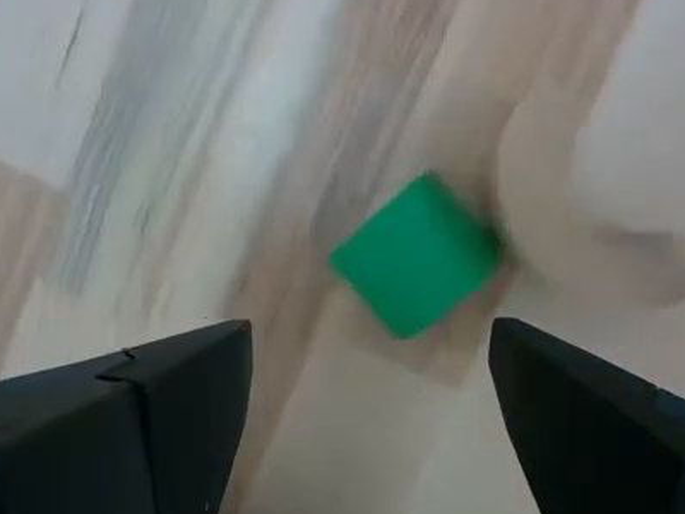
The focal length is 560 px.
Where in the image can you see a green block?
(416, 256)

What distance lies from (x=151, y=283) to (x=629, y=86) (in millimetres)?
148

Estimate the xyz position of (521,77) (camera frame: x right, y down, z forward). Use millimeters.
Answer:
(50, -50, 155)

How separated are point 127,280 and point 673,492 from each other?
5.87 inches

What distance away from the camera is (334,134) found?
160 millimetres

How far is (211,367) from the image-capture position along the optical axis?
8.2 cm

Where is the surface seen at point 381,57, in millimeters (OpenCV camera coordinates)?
(11, -57, 158)

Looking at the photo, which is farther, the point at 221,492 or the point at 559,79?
the point at 559,79

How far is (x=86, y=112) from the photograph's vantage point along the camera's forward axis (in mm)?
165

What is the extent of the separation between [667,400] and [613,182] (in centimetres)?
9.8

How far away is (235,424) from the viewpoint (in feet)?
0.30

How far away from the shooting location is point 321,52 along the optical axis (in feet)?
0.52

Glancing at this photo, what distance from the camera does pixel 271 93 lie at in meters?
0.16

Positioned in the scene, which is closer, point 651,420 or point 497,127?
point 651,420

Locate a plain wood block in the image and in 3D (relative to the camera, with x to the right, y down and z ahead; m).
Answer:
[574, 228], at (0.065, -0.008, 0.158)

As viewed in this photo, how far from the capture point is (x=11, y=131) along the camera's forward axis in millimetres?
167

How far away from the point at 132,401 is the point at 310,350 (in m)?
0.10

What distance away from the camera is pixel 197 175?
164mm

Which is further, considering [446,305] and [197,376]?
[446,305]
